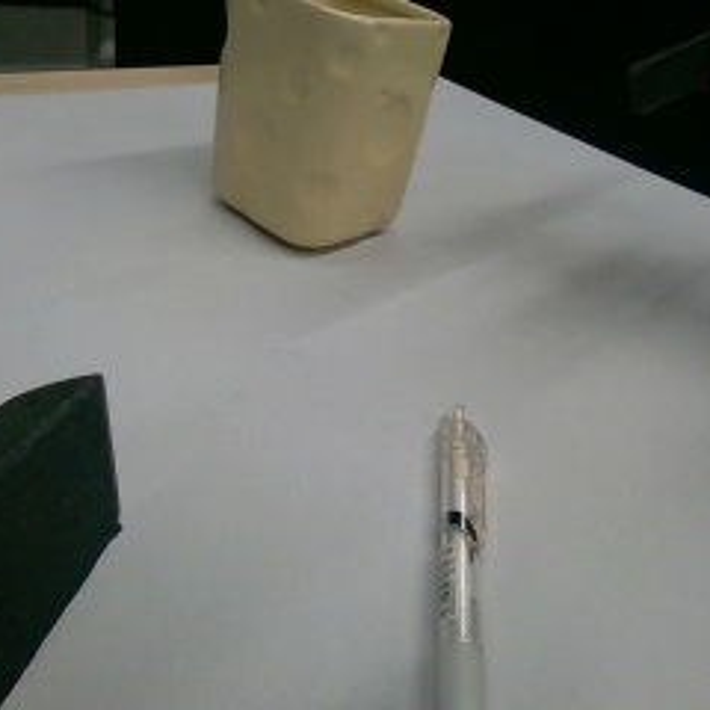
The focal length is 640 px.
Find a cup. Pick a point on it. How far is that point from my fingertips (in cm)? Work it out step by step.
Where the fingertips would meet: pixel (424, 397), depth ~ 11.4 cm
Cup: pixel (329, 78), depth ~ 26.7 cm
Forward = object depth - fingertip depth = 26.7 - 11.4 = 15.3 cm
Right of the fingertips ~ -2.6 cm
Down from the fingertips ~ -12.3 cm
Straight-line distance = sqrt(forward**2 + right**2 + down**2) = sqrt(15.3**2 + (-2.6)**2 + (-12.3)**2) = 19.8 cm
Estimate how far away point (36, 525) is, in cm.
7.1
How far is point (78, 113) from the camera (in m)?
0.39
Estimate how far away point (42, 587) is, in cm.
7.2
